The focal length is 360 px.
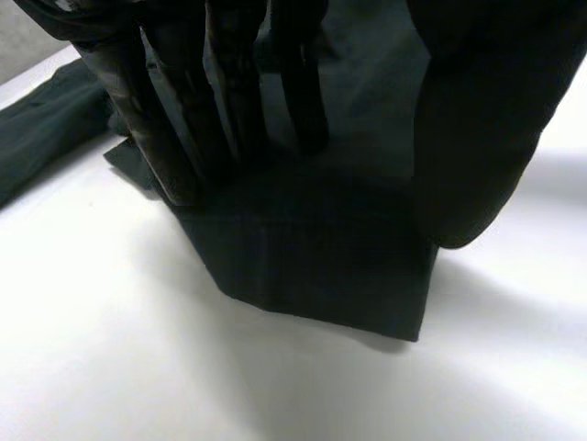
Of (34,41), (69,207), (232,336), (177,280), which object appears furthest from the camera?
(34,41)

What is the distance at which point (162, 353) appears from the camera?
19.5 centimetres

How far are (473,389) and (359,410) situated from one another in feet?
0.160

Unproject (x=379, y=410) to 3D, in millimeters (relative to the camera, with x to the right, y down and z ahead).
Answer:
(36, 79, 152)

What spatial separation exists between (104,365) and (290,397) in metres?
0.110

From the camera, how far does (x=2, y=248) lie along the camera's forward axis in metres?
0.288

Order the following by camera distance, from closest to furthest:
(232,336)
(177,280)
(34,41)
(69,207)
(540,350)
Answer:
(540,350) < (232,336) < (177,280) < (69,207) < (34,41)

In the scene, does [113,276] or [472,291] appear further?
[113,276]

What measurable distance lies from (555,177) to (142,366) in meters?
0.254

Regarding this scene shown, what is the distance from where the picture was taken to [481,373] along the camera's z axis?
152mm

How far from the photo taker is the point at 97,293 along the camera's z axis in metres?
0.234

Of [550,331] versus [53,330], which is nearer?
[550,331]

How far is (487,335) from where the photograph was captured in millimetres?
161

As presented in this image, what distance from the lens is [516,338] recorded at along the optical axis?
0.158 m

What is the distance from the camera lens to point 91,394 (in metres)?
0.190

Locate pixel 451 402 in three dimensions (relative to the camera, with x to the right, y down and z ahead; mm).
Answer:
(65, 74, 148)

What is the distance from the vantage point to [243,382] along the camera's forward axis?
0.174 m

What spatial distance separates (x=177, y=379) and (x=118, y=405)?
3.2 centimetres

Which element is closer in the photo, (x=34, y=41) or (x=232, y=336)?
(x=232, y=336)

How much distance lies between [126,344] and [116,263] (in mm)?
66

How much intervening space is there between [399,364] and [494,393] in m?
0.039

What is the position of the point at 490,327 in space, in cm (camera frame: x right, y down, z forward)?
(9.0, 4.8, 16.3)

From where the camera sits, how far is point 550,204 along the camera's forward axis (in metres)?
0.195
